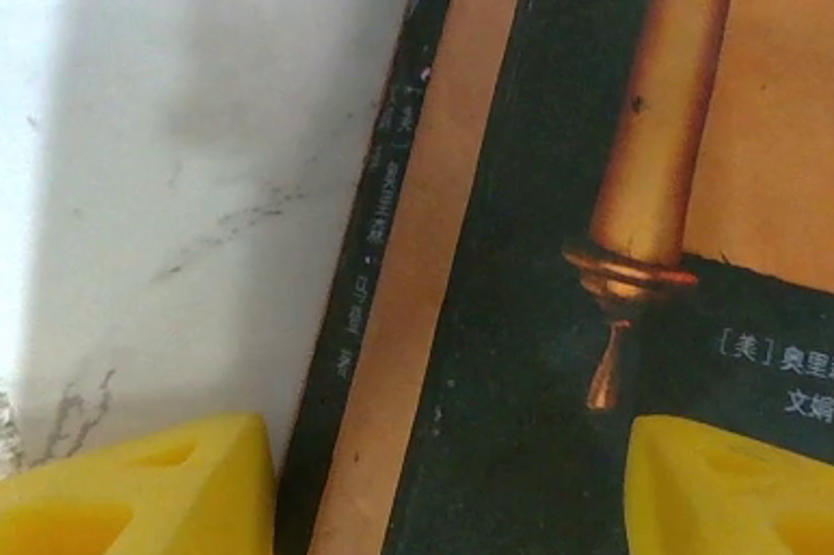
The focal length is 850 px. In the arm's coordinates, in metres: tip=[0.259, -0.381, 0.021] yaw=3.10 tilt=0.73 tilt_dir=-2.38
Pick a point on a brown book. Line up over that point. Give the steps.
Brown book: at (727, 113)
Going straight down, the gripper lands at: (450, 458)
Offset right in the picture ~ 0.030 m
Offset up in the picture ~ 0.039 m
Picture right, in the arm's axes = (cos(yaw), sin(yaw)) = (cos(3.10), sin(3.10)) = (-0.999, 0.042)
Picture up, in the arm's axes = (-sin(yaw), cos(yaw)) = (-0.042, -0.999)
Move = offset right * picture right + offset up * picture up = 0.030 * (-0.999, 0.042) + 0.039 * (-0.042, -0.999) = (-0.032, -0.038) m
Target = tip + move = (0.259, -0.381) + (-0.032, -0.038) = (0.227, -0.419) m
Length of the move = sqrt((-0.032)**2 + (-0.038)**2) = 0.050 m
Lined up already (within 0.02 m)? 0.050 >= 0.02, so no
